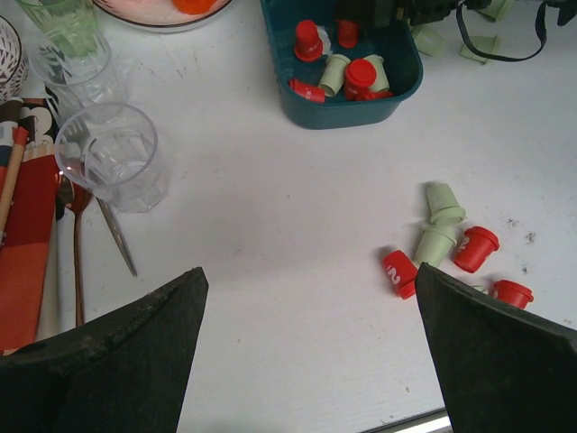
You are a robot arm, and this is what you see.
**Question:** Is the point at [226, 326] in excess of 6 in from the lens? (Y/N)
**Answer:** Y.

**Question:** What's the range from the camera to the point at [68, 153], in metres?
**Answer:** 0.312 m.

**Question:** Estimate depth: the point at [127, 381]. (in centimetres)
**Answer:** 8.1 cm.

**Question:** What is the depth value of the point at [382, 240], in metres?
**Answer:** 0.390 m.

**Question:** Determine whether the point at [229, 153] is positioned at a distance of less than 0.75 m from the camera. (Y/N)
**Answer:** Y.

